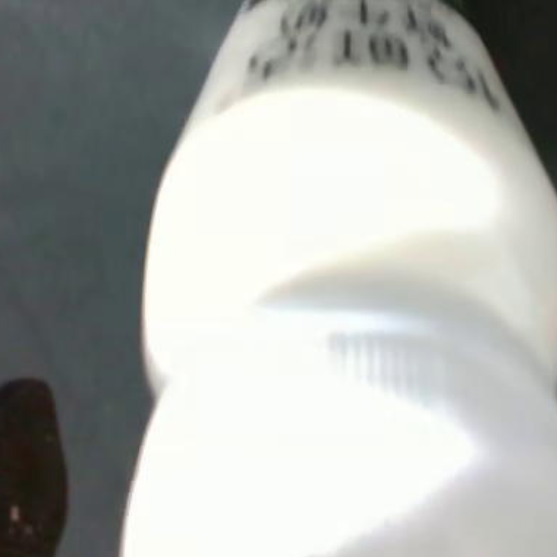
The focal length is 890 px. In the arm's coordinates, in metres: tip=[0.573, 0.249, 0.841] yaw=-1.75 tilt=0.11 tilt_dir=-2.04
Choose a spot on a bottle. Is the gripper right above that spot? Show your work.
Bottle: at (356, 288)
Where the gripper would land: (362, 169)
Error right in the picture ≈ -0.009 m
Error up in the picture ≈ 0.033 m, after correcting for the viewing angle (in raw pixels, the point is below the landing spot)
Picture right, in the arm's axes = (cos(yaw), sin(yaw)) = (cos(-1.75), sin(-1.75)) = (-0.178, -0.984)
Picture up, in the arm's axes = (-sin(yaw), cos(yaw)) = (0.984, -0.178)
Move = error right * picture right + error up * picture up = -0.009 * (-0.178, -0.984) + 0.033 * (0.984, -0.178) = (0.034, 0.003) m
New position = tip + move = (0.573, 0.249) + (0.034, 0.003) = (0.607, 0.252) m
Distance to move = sqrt(0.034^2 + 0.003^2) = 0.034 m
Lined up (within 0.02 m)? 0.034 >= 0.02, so no
